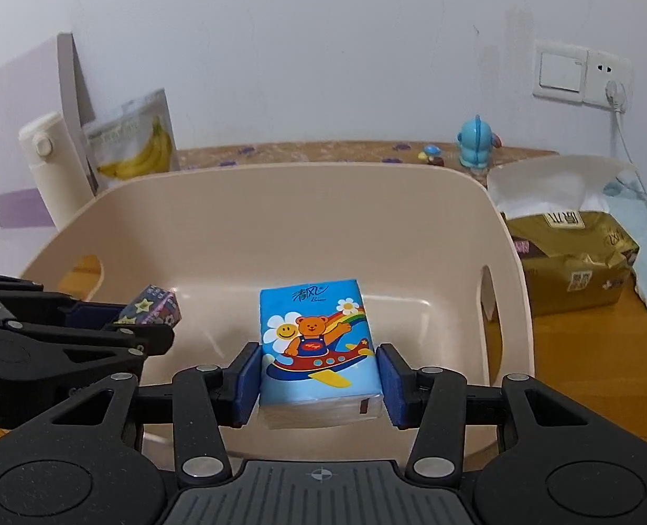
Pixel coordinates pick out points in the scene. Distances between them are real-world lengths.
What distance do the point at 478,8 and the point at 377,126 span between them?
9.73 inches

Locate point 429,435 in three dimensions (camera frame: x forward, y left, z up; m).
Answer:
(0.068, -0.020, -0.033)

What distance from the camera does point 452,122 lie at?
0.55m

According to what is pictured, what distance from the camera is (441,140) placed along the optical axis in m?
0.57

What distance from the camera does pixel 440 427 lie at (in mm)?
70

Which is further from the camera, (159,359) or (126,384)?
(159,359)

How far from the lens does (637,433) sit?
0.19 metres

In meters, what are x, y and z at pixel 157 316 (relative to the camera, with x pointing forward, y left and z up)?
(0.208, 0.094, -0.031)

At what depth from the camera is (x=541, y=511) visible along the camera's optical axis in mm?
42

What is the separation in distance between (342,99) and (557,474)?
592 mm

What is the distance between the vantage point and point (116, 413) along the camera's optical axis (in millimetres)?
70

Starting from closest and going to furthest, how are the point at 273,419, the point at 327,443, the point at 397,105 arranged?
the point at 273,419 → the point at 327,443 → the point at 397,105

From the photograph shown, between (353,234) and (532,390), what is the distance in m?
0.23

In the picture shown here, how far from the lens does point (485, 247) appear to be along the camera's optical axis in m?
0.22

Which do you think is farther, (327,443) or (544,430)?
(327,443)

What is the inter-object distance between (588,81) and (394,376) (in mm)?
597

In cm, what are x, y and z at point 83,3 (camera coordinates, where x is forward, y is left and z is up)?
(49.6, 43.6, 47.3)

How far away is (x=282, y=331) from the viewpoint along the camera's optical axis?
0.15 meters

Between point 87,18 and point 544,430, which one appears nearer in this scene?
point 544,430

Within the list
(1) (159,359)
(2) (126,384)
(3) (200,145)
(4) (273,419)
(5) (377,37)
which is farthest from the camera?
(3) (200,145)

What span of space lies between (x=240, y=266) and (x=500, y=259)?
0.22 m

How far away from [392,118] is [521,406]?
56.1cm

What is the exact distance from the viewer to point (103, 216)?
11.46 inches
